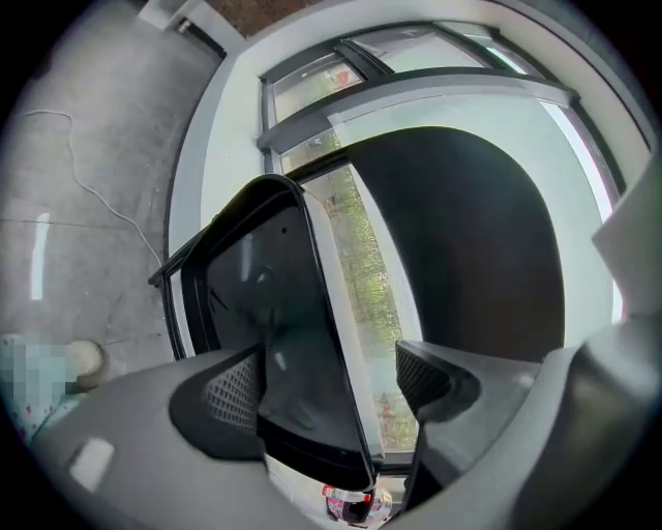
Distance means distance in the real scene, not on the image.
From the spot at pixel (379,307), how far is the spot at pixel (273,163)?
It comes to 77.1 centimeters.
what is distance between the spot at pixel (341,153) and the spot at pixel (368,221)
Straight line: 41.1 centimeters.
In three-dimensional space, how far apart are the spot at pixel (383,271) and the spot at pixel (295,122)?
Roughly 73.0 centimeters.
